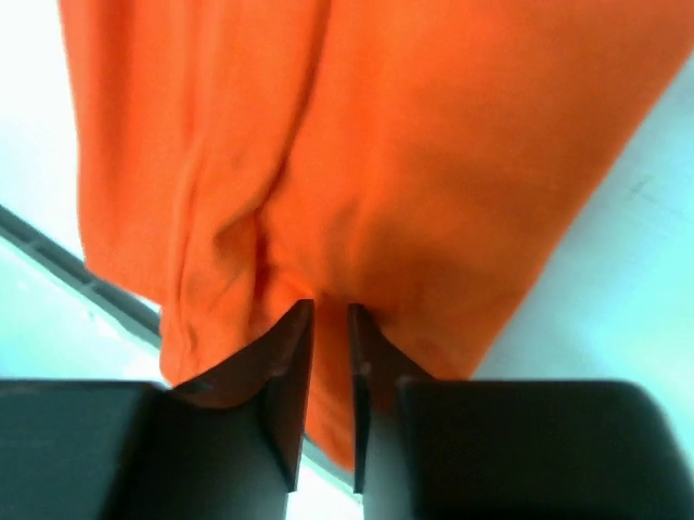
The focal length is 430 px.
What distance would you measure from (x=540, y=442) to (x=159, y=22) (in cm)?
15.9

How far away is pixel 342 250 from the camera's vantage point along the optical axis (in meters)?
0.136

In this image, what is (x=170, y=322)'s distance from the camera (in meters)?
0.175

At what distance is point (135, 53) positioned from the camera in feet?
0.479

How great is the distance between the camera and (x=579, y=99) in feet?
0.312

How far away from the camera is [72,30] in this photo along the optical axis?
0.145 metres

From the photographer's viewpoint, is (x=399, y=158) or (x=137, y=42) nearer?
(x=399, y=158)

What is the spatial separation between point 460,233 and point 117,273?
155 mm

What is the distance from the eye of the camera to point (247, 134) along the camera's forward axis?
13.3 cm

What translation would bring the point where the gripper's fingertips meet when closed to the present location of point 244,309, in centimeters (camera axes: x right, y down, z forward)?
(-3.2, -0.1, 0.8)

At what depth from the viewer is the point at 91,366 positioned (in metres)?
0.336

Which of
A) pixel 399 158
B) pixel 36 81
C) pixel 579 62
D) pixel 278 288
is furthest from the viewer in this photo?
pixel 36 81

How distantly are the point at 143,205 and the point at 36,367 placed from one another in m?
0.347

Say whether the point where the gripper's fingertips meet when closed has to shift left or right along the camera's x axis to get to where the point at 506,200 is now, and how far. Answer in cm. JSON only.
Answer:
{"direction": "right", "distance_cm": 4.8}

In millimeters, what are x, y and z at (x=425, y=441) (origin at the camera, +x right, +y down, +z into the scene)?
(6, 14, 35)

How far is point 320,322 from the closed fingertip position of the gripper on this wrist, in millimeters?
4

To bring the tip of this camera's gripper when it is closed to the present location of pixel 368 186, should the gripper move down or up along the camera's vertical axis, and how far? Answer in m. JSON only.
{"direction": "up", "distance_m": 0.040}

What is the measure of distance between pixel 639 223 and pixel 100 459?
0.119 metres

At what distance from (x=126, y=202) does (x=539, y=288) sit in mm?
159

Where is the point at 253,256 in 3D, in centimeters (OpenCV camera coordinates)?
(-3.4, -0.4, 15.3)

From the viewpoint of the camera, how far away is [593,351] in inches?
5.00

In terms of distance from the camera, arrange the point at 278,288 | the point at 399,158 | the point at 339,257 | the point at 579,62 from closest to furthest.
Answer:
1. the point at 579,62
2. the point at 399,158
3. the point at 339,257
4. the point at 278,288

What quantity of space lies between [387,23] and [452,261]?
6.4cm

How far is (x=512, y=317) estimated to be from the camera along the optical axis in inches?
5.28

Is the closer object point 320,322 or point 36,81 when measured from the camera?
point 320,322

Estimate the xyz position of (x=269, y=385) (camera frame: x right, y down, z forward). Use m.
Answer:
(-0.014, 0.022, 0.078)

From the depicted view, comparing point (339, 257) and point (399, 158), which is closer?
point (399, 158)
